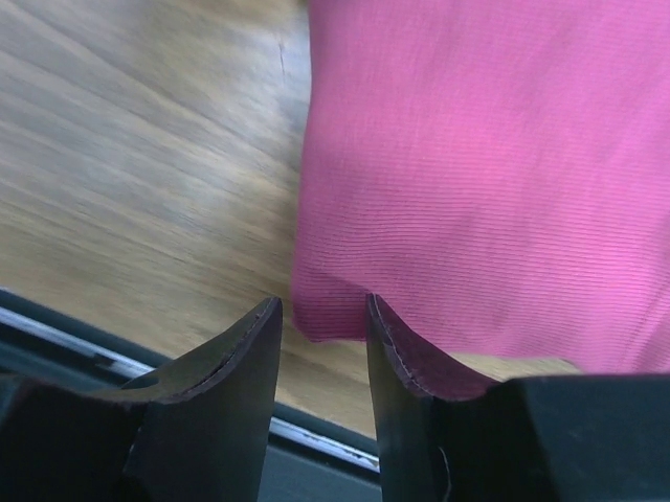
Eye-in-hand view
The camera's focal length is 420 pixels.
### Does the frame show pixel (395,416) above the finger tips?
no

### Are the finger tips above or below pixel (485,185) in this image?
below

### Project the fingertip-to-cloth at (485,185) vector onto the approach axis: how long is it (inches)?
1.3

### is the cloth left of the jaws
no

